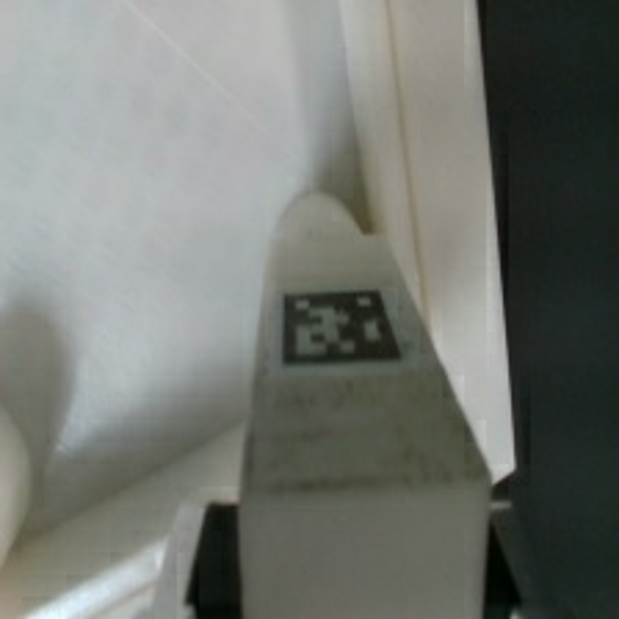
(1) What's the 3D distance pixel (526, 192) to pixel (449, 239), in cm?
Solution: 4.7 cm.
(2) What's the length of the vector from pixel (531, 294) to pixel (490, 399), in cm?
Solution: 4.0 cm.
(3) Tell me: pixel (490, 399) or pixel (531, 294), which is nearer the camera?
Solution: Pixel (490, 399).
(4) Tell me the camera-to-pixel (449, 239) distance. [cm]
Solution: 11.5 cm.
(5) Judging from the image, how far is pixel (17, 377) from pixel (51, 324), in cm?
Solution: 1.5 cm.
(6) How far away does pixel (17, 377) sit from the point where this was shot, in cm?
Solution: 13.5 cm.
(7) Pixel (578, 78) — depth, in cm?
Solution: 14.0 cm.
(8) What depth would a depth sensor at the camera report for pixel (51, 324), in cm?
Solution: 13.3 cm.
